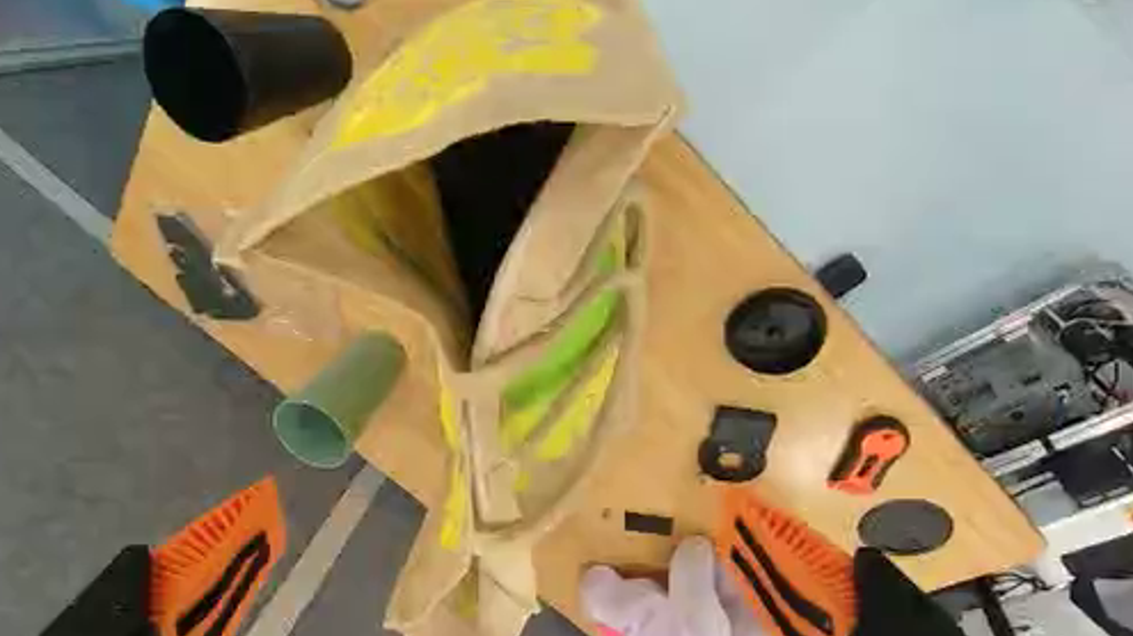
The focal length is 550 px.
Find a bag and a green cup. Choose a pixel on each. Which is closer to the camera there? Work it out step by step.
Bag: pixel (461, 195), depth ≈ 53.0 cm
Green cup: pixel (312, 440), depth ≈ 62.1 cm
Comparison: 53.0 < 62.1
Answer: bag
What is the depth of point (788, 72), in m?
1.00
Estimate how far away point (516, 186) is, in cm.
52.2
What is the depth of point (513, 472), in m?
0.40
